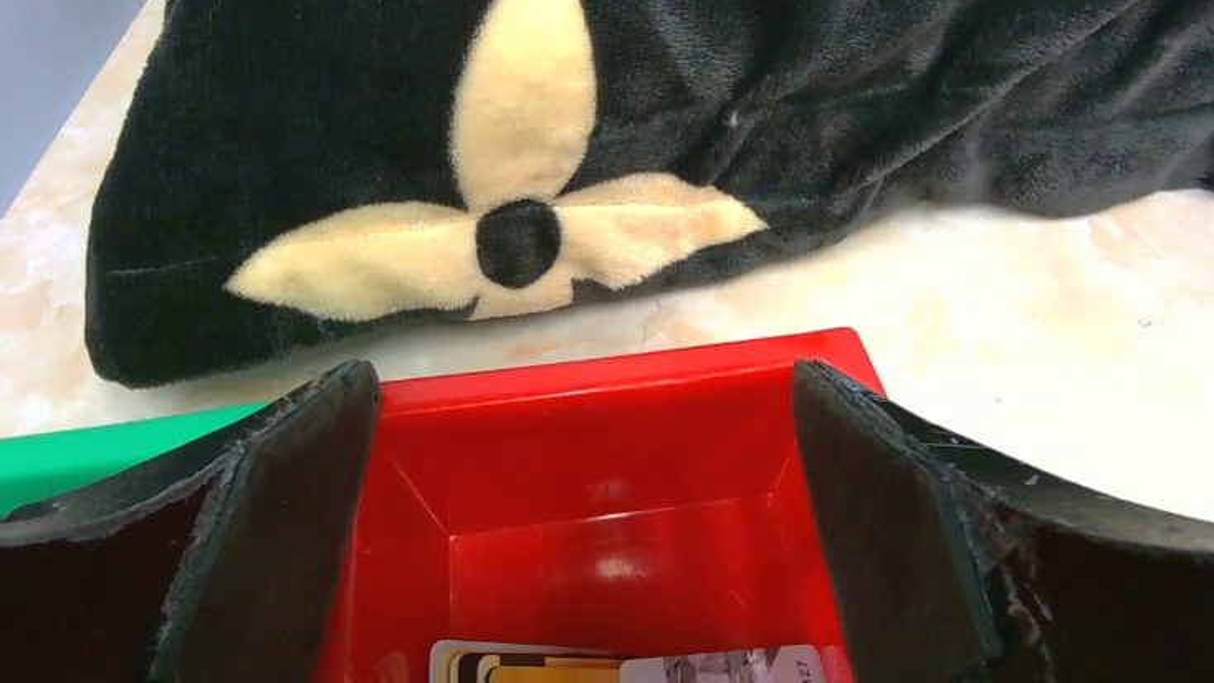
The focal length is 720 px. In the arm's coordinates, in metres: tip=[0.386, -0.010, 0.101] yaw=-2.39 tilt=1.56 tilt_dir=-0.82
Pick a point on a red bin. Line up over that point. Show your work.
Red bin: pixel (612, 387)
Where the gripper would land: (587, 416)
Offset right in the picture ≈ 0.006 m
Offset up in the picture ≈ 0.002 m
Picture right, in the arm's axes = (cos(yaw), sin(yaw)) = (cos(-2.39), sin(-2.39)) = (-0.731, -0.683)
Picture up, in the arm's axes = (-sin(yaw), cos(yaw)) = (0.683, -0.731)
Move = offset right · picture right + offset up · picture up = 0.006 · (-0.731, -0.683) + 0.002 · (0.683, -0.731) = (-0.003, -0.006) m
New position = tip + move = (0.386, -0.010) + (-0.003, -0.006) = (0.383, -0.016) m
Length of the move = √((-0.003)² + (-0.006)²) = 0.007 m
Lined up to begin with (within 0.02 m)? 0.007 < 0.02, so yes
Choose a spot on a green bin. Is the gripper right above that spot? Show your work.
Green bin: pixel (19, 460)
Where the gripper would land: (587, 416)
Offset right in the picture ≈ -0.148 m
Offset up in the picture ≈ 0.001 m
Picture right, in the arm's axes = (cos(yaw), sin(yaw)) = (cos(-2.39), sin(-2.39)) = (-0.731, -0.683)
Picture up, in the arm's axes = (-sin(yaw), cos(yaw)) = (0.683, -0.731)
Move = offset right · picture right + offset up · picture up = -0.148 · (-0.731, -0.683) + 0.001 · (0.683, -0.731) = (0.109, 0.100) m
New position = tip + move = (0.386, -0.010) + (0.109, 0.100) = (0.495, 0.090) m
Length of the move = √(0.109² + 0.100²) = 0.148 m
Lined up (within 0.02 m)? 0.148 ≥ 0.02, so no
